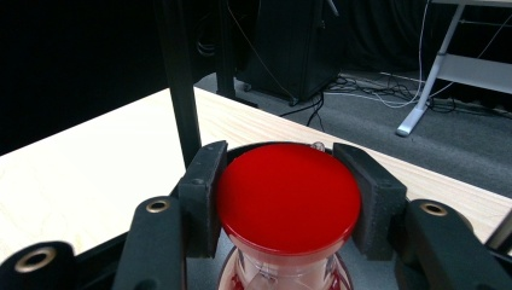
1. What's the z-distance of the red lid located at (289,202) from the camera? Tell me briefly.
7.2 centimetres.
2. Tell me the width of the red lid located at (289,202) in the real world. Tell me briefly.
It's about 3.9 centimetres across.
